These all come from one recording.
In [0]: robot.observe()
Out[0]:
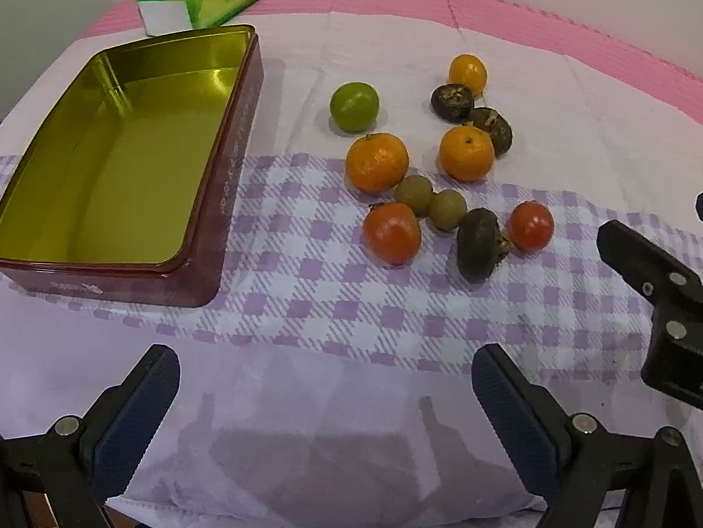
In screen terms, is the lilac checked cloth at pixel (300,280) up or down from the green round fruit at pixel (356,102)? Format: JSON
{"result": "down"}
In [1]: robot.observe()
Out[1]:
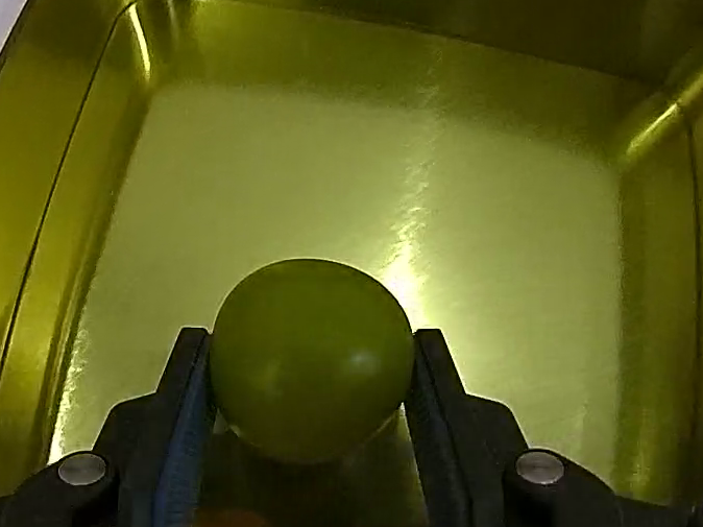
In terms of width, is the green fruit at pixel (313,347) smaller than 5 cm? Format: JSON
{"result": true}
